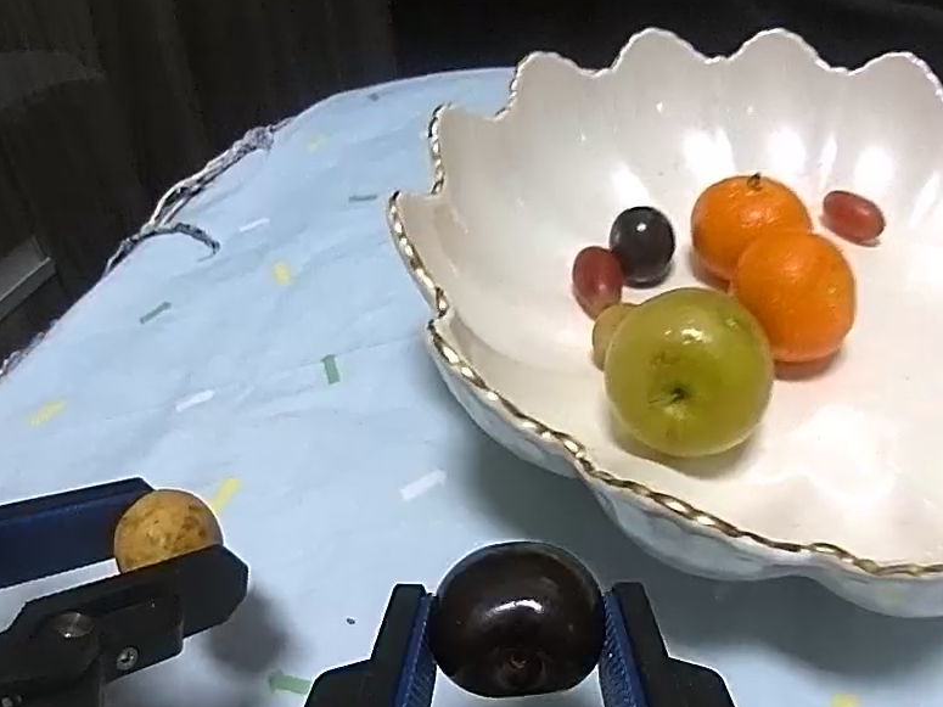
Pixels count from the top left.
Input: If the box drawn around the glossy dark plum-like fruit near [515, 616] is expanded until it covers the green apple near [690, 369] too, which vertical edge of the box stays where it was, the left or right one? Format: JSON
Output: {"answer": "left"}
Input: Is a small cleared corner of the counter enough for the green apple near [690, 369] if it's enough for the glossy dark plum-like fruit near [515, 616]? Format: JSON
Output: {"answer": "no"}
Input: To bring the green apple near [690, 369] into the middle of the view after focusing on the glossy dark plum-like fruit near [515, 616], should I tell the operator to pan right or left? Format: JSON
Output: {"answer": "right"}
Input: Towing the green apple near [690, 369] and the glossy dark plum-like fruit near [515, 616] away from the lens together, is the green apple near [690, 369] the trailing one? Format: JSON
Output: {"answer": "no"}
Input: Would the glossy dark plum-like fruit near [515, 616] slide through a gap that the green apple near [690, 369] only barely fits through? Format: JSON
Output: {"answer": "yes"}
